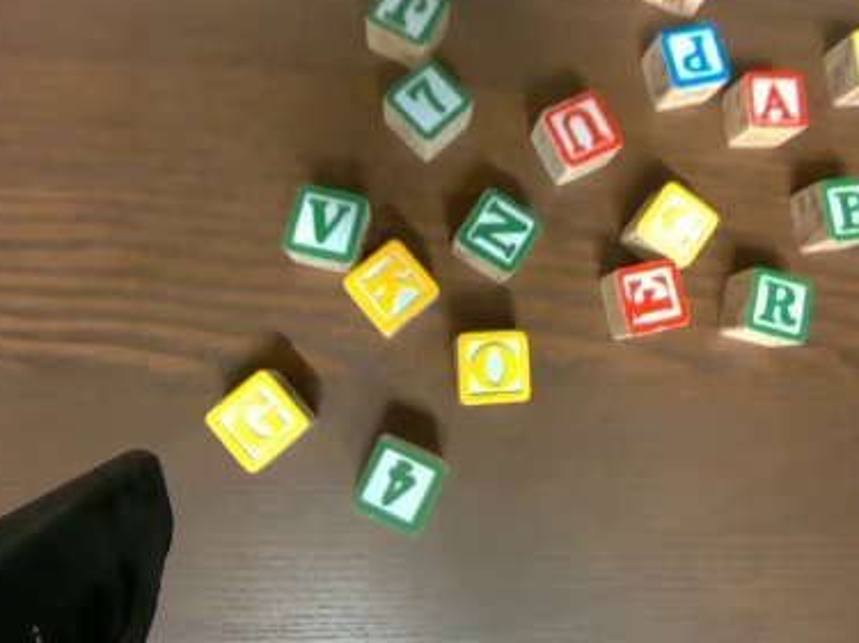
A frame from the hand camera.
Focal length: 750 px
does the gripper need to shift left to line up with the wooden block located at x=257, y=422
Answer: Yes
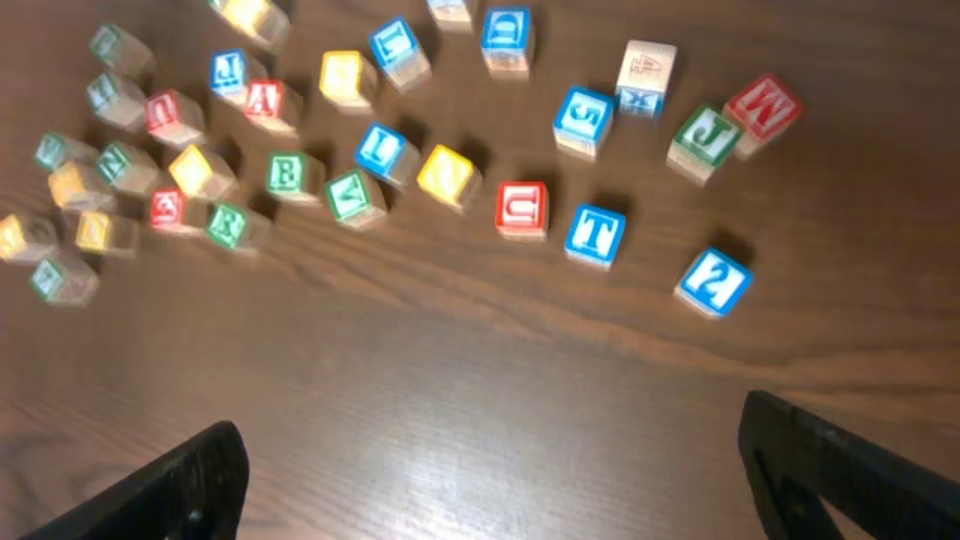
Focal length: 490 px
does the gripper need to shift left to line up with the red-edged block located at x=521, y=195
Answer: No
